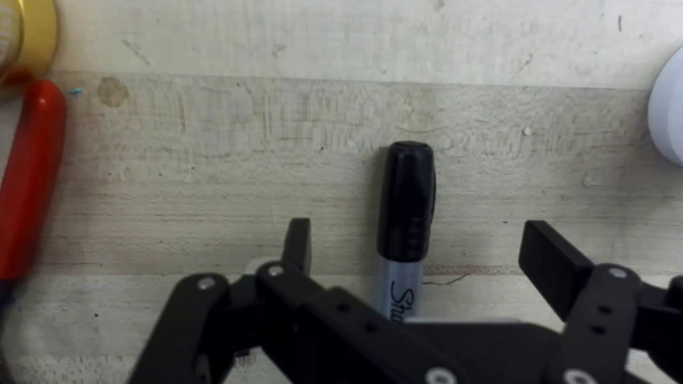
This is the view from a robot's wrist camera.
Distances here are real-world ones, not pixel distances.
How much distance lies between the spot at pixel 640,359 and the spot at pixel 225,104, point to point? Answer in a sentence.
Answer:
Taking depth into account, the spot at pixel 640,359 and the spot at pixel 225,104 are 25.8 centimetres apart.
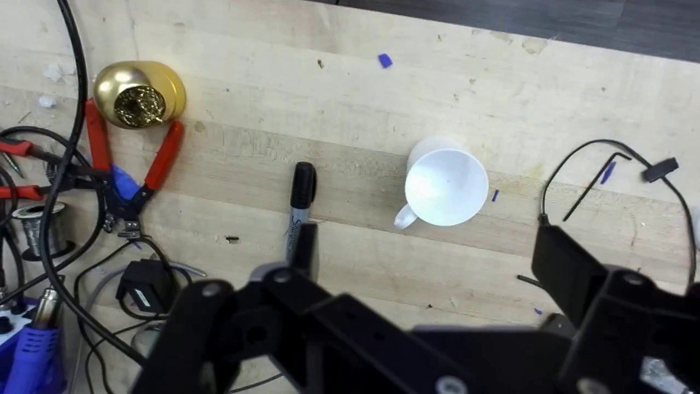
How much distance lies between the spot at pixel 383,227 and the spot at pixel 253,221, point to point? Answer in a sentence.
Answer:
Taking depth into account, the spot at pixel 383,227 and the spot at pixel 253,221 are 15.5 centimetres apart.
